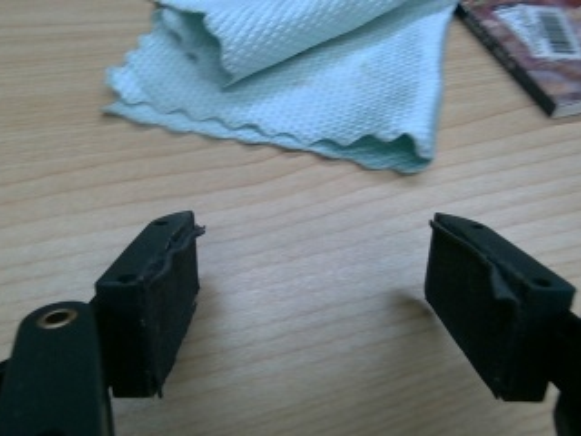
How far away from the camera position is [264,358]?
0.096m

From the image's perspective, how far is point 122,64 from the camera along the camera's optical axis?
0.512 ft

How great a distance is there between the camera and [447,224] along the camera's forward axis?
88 millimetres

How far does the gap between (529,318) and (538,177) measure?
88 mm

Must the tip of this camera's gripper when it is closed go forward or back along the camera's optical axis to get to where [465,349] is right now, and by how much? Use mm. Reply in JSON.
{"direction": "back", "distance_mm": 31}

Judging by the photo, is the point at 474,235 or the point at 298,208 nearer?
the point at 474,235

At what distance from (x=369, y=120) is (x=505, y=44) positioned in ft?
0.274

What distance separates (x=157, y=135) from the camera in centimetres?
13.6

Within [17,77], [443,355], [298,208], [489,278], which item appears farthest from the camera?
[17,77]

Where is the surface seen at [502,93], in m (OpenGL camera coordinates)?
(0.084, 0.049, -0.159)

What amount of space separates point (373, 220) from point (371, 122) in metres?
0.034

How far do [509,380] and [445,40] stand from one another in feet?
0.509

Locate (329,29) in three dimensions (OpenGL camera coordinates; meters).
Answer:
(0.015, 0.074, -0.155)

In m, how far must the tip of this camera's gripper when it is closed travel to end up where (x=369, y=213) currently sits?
0.023

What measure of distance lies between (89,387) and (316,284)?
68mm

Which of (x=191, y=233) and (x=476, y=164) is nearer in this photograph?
(x=191, y=233)

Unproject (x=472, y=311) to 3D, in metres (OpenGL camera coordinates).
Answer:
(0.035, -0.018, -0.077)

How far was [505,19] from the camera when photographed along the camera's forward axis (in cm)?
18.0

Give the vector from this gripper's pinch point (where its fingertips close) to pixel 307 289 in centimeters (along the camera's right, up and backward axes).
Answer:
(-0.1, -1.3, 0.5)

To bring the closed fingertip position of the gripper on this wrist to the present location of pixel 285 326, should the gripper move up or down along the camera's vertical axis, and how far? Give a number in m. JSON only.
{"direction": "down", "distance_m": 0.021}

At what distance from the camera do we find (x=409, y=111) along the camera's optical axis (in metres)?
0.133

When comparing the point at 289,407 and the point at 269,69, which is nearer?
the point at 289,407

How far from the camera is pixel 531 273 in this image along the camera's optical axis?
68 mm

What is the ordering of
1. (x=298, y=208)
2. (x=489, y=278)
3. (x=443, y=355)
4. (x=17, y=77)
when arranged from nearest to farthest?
1. (x=489, y=278)
2. (x=443, y=355)
3. (x=298, y=208)
4. (x=17, y=77)

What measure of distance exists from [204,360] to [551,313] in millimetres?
73

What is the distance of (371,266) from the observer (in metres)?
0.113

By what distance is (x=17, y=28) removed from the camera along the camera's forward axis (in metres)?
0.165
